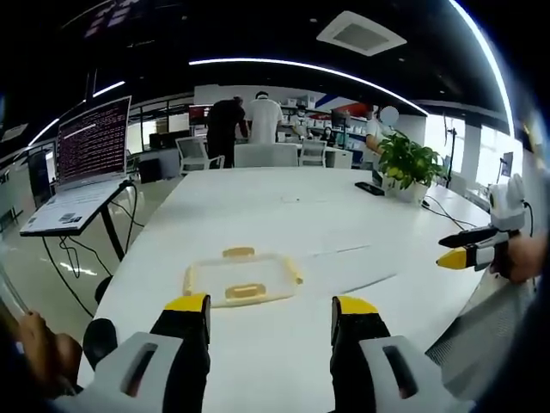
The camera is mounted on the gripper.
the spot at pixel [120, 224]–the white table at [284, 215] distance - 262.7 cm
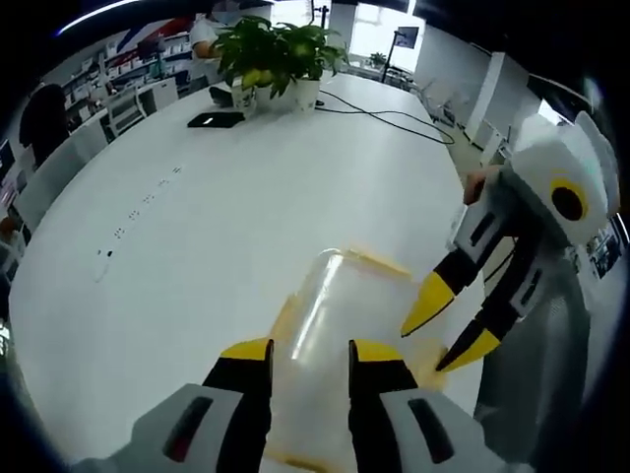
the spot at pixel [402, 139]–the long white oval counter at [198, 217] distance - 55.8 cm
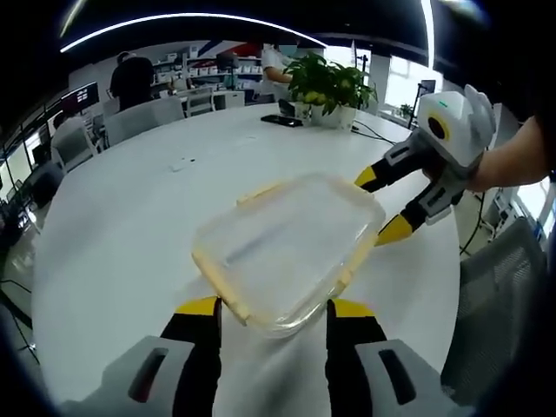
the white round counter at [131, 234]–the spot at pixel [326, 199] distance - 28.6 cm
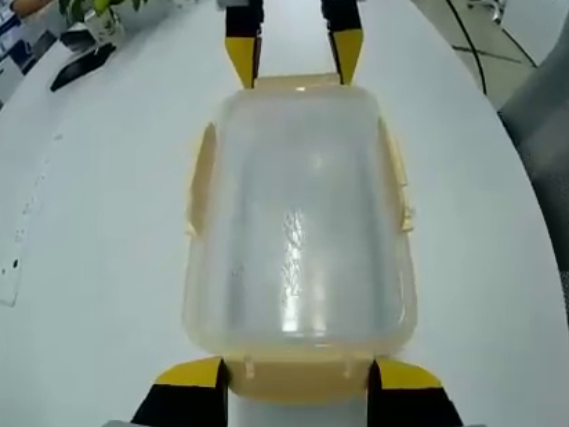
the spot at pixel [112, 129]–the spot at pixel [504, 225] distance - 45.0 cm
